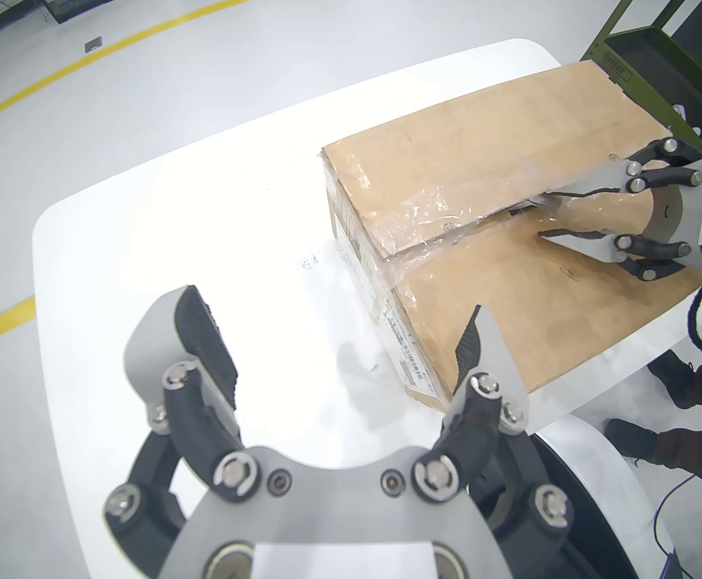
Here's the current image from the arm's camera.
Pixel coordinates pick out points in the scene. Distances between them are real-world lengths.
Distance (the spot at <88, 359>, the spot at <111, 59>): 200cm
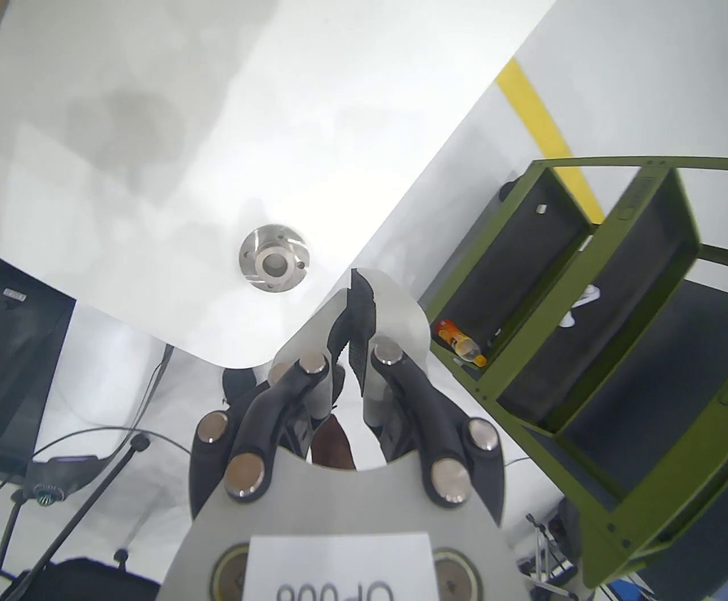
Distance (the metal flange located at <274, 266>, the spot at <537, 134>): 112cm
